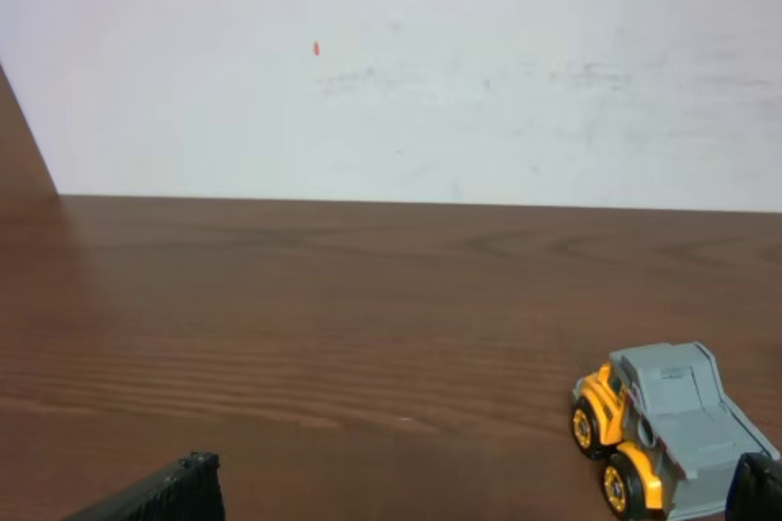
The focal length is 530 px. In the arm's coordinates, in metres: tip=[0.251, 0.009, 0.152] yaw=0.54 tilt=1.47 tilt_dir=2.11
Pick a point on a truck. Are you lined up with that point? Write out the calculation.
Truck: at (657, 422)
Spot straight below the gripper: below the image
Error right in the image ≈ 0.090 m
Error up in the image ≈ 0.116 m
Image right, in the arm's axes = (cos(yaw), sin(yaw)) = (cos(0.54), sin(0.54)) = (0.858, 0.514)
Image up, in the arm's axes = (-sin(yaw), cos(yaw)) = (-0.514, 0.858)
Move = error right * image right + error up * image up = 0.090 * (0.858, 0.514) + 0.116 * (-0.514, 0.858) = (0.018, 0.146) m
New position = tip + move = (0.251, 0.009) + (0.018, 0.146) = (0.269, 0.155) m
Distance to move = sqrt(0.018^2 + 0.146^2) = 0.147 m
Lined up (within 0.02 m)? 0.147 >= 0.02, so no
